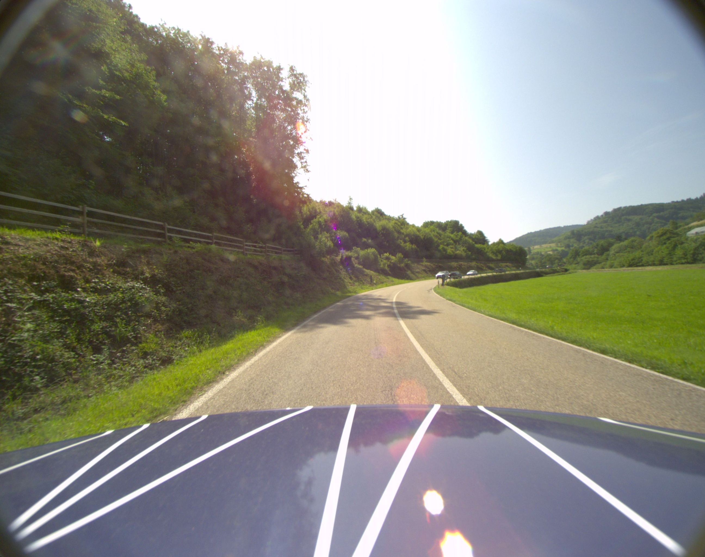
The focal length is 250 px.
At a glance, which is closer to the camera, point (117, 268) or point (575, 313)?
point (117, 268)

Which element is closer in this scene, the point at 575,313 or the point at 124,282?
the point at 124,282

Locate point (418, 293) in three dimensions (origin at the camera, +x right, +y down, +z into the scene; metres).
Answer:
(5.77, 1.04, 22.01)

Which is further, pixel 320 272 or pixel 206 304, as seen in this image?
pixel 320 272

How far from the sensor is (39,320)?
4624 millimetres

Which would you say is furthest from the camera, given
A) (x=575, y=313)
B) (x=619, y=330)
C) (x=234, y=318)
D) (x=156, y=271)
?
(x=575, y=313)

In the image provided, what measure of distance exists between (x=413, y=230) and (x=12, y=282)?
78624 millimetres

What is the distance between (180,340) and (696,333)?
18944 millimetres

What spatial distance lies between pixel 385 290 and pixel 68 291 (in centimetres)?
2314

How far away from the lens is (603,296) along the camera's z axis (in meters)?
22.7

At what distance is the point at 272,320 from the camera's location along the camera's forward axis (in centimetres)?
1036

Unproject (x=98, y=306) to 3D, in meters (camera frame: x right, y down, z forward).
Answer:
(-6.03, 0.60, 5.85)

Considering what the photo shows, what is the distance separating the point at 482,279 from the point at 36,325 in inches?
2674

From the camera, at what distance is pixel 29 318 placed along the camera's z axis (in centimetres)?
474

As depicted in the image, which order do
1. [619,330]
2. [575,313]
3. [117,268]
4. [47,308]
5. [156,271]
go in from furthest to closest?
1. [575,313]
2. [619,330]
3. [156,271]
4. [117,268]
5. [47,308]

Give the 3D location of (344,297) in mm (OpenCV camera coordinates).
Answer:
(-749, 1284, 19767)

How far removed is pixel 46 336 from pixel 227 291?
5861 millimetres

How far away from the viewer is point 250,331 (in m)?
8.78

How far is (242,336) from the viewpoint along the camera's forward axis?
8.11 metres

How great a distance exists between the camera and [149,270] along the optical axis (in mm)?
8085

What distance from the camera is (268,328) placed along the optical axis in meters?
8.60

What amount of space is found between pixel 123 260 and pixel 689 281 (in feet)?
167

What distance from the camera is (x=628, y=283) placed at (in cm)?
3273
